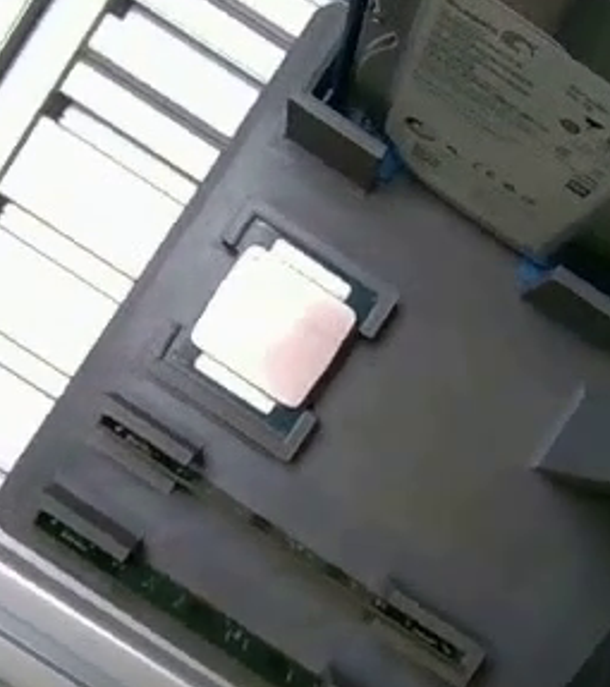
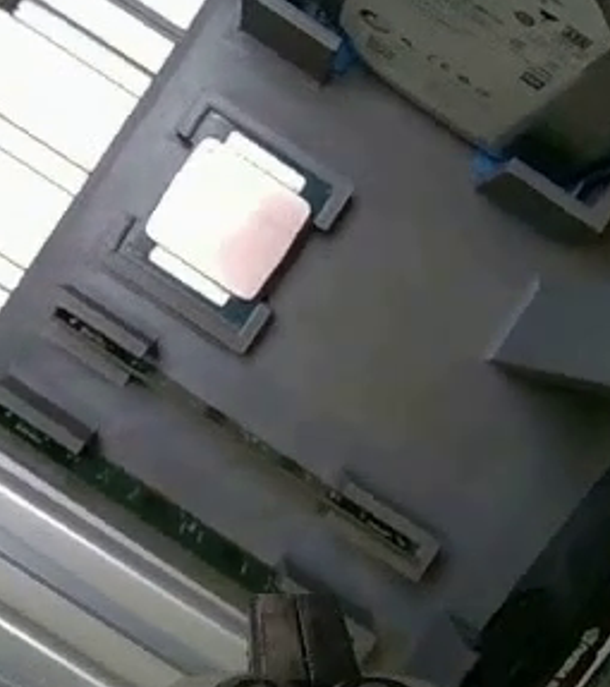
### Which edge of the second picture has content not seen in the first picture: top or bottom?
bottom

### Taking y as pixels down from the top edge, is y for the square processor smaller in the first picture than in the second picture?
no

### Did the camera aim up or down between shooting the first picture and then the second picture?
down

